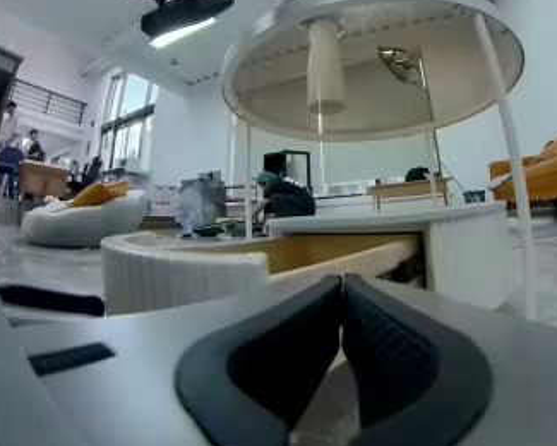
- distance from camera to point (175, 79), in m?
- roughly 4.43m
- the depth at point (148, 229), in m?
- roughly 3.80m
- For point (206, 136) and point (218, 235), whose distance to the camera is larger?
- point (206, 136)
